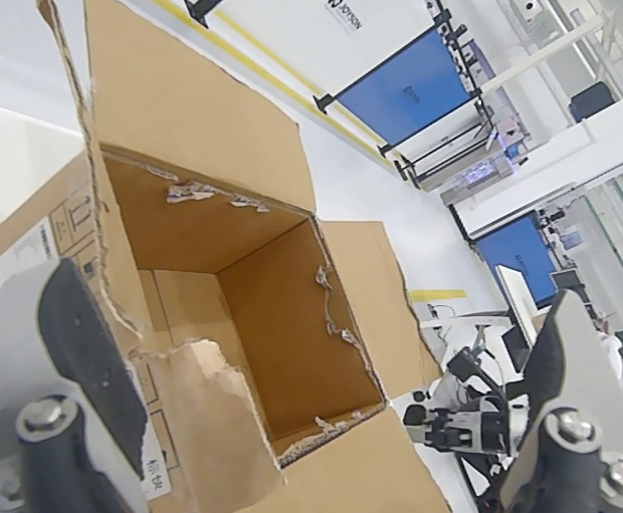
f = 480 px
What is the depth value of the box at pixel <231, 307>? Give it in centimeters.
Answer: 62.2
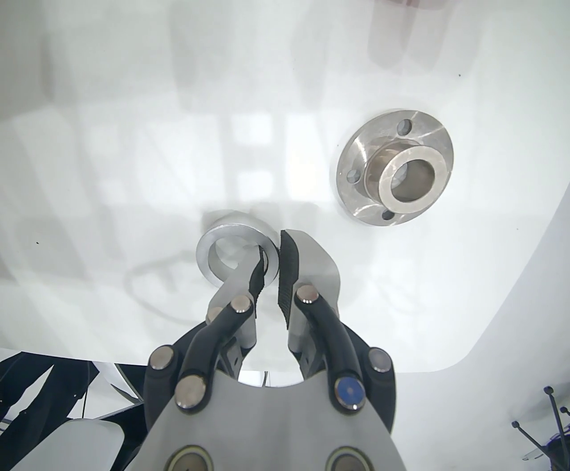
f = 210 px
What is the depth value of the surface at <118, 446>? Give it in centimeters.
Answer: 35.5
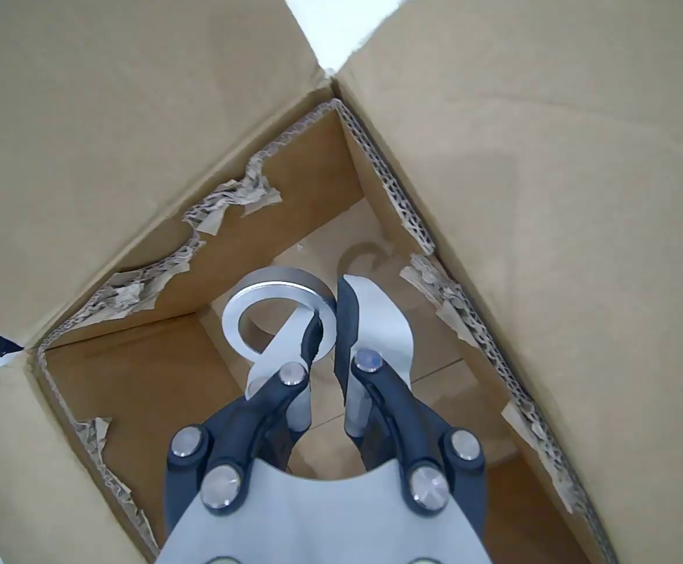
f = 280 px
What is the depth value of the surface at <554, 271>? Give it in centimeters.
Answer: 9.7
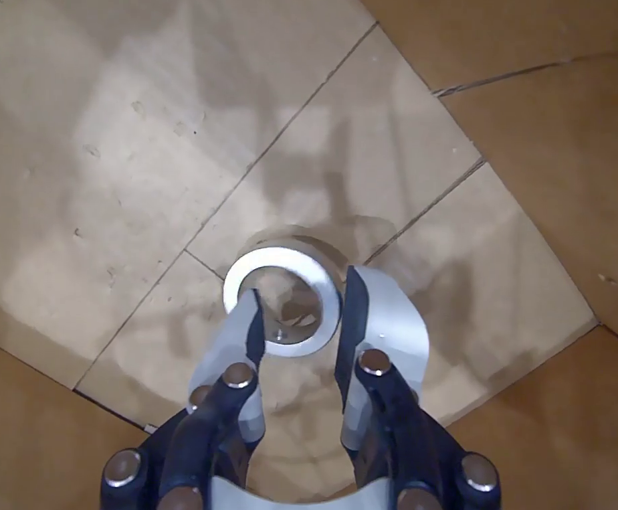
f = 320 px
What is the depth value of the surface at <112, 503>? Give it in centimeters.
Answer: 6.0
